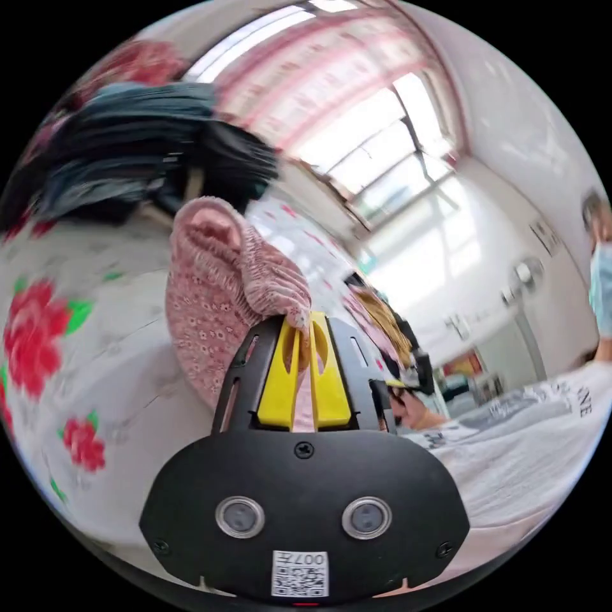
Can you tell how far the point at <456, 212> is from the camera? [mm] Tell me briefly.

The point at <456, 212> lies at roughly 1786 mm from the camera.

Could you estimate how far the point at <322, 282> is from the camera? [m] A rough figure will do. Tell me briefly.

In this image, the depth of the point at <322, 282> is roughly 1.10 m.

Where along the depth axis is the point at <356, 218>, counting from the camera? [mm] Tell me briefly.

The distance between the lens and the point at <356, 218> is 2483 mm.

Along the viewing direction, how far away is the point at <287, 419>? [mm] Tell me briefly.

From the viewpoint of this photo, the point at <287, 419> is 61 mm away.

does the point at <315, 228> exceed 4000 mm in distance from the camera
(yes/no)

no

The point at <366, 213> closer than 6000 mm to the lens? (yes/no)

yes

